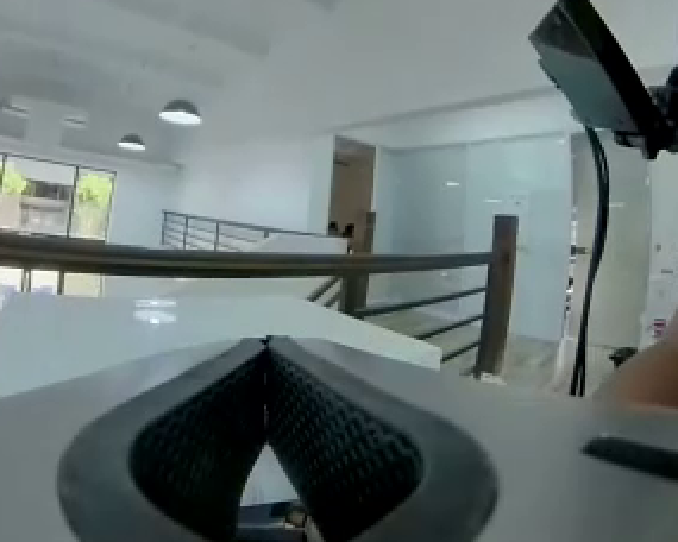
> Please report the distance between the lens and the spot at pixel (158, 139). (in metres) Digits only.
6.20
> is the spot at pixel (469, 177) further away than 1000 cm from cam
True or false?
false
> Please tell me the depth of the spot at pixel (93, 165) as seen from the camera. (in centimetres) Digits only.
556
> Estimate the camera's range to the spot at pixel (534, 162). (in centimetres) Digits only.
442
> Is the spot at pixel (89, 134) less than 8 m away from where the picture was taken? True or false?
true
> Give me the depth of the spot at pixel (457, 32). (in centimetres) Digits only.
276
